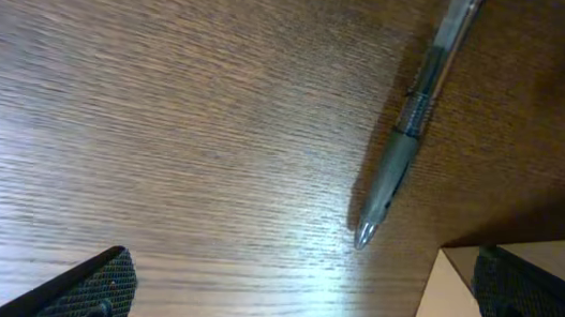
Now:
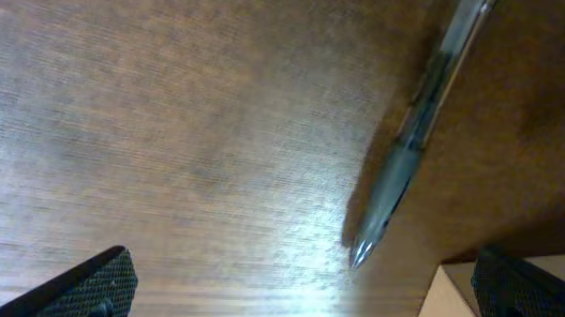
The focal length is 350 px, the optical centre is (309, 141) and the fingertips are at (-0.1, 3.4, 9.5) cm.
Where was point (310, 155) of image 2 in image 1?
[317, 143]
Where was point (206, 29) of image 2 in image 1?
[223, 31]
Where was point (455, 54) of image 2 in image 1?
[446, 49]
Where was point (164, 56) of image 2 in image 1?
[187, 54]
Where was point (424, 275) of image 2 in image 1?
[425, 258]
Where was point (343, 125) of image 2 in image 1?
[347, 115]
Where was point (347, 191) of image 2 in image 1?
[352, 176]
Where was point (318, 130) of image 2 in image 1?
[324, 119]
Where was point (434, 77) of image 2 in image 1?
[429, 71]
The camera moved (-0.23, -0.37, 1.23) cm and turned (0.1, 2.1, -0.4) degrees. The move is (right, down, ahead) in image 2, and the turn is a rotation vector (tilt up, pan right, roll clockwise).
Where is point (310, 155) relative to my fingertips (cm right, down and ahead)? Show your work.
Match in image 1: (317, 143)
Lens distortion: small
Corrected for the turn = (317, 143) rotated by (-0.1, -2.1, 0.4) degrees = (304, 144)
Shift in y = 144 - 155 = -11 px
Pixels from centre = 144 - 141 = 3 px
Depth = (focal length × move down - pixels from centre × move ahead) / shift = (350 × (-0.37) - 3 × 1.23) / (-11) = (-129.5 - 3.69) / (-11) = -133.19 / (-11) = 12.1 cm
Right of the camera = (x - centre x) × depth / focal length = (310 - 309) × 12.1 / 350 = 0.0 cm
Down from the camera = (y - centre y) × depth / focal length = (155 - 141) × 12.1 / 350 = 0.5 cm
From the fingertips = (right, down, depth) - fingertips = (0.0, 0.5, 12.1) - (-0.1, 3.4, 9.5) = (0.1, -2.9, 2.6) cm
Between the fingers? no
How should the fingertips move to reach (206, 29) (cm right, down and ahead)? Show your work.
Match in image 1: (223, 31)
Lens distortion: small
Corrected for the turn = (223, 31) rotated by (-0.1, -2.1, 0.4) degrees = (210, 30)
Shift in x = 210 - 206 = 4 px, too small to triangulate
Depth by eye ≈ 9.4 cm
Right of the camera = (x - centre x) × depth / focal length = (206 - 309) × 9.4 / 350 = -2.8 cm
Down from the camera = (y - centre y) × depth / focal length = (29 - 141) × 9.4 / 350 = -3.0 cm
From the fingertips = (right, down, depth) - fingertips = (-2.8, -3.0, 9.4) - (-0.1, 3.4, 9.5) = (-2.7, -6.4, -0.1) cm
Between the fingers? no
